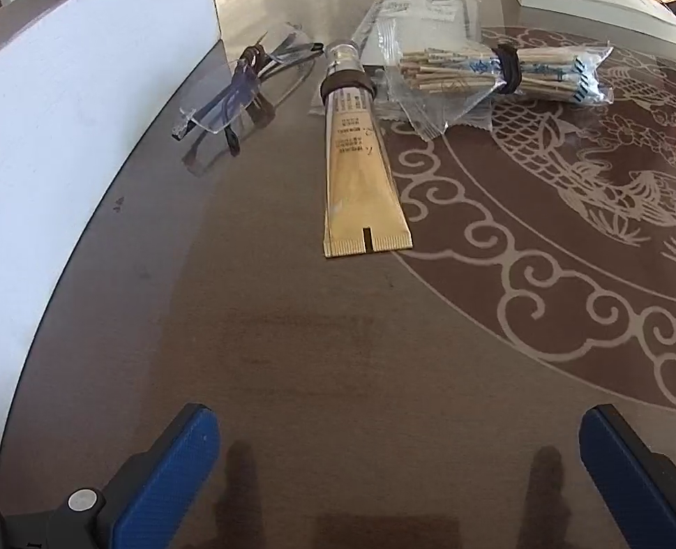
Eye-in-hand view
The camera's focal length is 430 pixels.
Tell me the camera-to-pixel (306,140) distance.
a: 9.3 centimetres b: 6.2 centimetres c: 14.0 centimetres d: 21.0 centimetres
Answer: d
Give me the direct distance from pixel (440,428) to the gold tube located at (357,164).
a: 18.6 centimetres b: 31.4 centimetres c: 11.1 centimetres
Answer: c
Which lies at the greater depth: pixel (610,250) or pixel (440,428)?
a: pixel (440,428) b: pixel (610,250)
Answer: b
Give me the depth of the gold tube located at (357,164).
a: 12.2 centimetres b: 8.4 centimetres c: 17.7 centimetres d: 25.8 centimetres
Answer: c
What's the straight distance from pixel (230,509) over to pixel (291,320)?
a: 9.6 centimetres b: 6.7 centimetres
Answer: b
